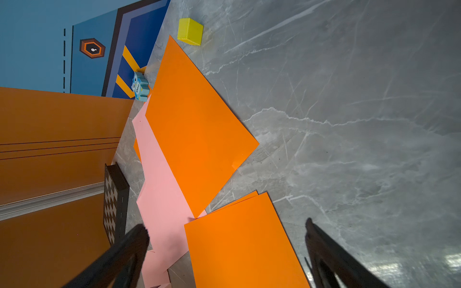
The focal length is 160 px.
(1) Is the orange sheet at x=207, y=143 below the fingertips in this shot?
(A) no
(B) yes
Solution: A
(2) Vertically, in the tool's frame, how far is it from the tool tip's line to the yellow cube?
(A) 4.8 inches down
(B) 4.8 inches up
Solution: B
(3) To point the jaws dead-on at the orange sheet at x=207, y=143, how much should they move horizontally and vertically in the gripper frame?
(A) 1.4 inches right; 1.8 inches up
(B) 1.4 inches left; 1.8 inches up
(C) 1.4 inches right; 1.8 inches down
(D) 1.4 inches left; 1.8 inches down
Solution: D
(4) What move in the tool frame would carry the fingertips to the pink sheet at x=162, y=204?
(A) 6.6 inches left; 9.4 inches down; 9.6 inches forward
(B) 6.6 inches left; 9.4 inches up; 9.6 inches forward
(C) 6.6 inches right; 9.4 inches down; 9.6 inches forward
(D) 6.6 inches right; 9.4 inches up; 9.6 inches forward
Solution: A
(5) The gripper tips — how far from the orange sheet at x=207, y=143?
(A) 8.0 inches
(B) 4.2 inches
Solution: A
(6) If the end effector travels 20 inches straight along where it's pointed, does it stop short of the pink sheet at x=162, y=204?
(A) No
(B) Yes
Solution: A
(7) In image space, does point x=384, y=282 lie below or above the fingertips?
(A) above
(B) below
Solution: B
